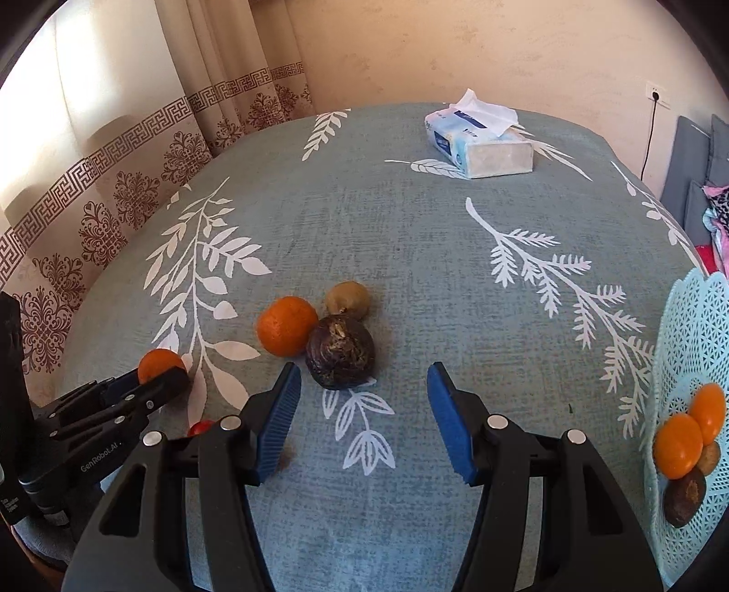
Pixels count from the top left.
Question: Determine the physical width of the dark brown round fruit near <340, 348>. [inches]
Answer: 1.5 in

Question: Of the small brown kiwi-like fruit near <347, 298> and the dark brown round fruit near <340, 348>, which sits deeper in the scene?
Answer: The small brown kiwi-like fruit

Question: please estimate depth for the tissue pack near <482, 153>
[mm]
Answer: 242 mm

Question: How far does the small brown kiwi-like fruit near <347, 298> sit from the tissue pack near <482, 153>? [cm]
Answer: 21.2 cm

